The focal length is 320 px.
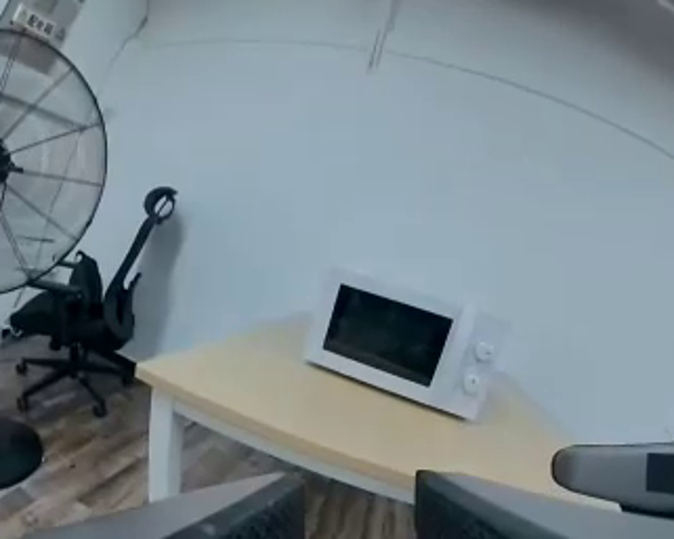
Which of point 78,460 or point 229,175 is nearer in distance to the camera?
point 78,460

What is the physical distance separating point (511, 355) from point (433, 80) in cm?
97.9

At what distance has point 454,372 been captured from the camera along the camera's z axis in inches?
21.78

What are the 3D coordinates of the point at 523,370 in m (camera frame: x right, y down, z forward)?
(0.616, 0.318, 0.906)

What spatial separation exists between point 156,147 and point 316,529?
1.591 m

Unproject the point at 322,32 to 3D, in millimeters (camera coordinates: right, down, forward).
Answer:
(-66, -947, 1143)

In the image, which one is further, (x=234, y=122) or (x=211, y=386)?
(x=234, y=122)

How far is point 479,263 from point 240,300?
86.7cm

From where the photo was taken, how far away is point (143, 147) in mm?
1312

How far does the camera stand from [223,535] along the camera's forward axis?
0.185 ft

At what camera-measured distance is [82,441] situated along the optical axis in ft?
2.808

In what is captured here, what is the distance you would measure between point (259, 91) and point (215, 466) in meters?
1.406

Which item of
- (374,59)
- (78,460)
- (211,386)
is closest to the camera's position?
(211,386)

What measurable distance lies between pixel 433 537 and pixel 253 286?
1.149 metres

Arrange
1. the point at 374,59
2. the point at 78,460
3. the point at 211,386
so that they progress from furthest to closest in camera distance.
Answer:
the point at 374,59, the point at 78,460, the point at 211,386

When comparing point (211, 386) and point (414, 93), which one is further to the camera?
point (414, 93)

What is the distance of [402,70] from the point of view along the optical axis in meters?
1.059

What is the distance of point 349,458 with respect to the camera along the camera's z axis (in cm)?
35.0

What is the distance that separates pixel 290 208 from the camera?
1.142 m

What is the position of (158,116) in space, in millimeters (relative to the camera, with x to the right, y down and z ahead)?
(-801, -711, 1306)

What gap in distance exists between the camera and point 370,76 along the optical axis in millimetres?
1088

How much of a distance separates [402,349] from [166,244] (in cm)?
111.2

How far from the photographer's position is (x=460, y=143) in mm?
1000
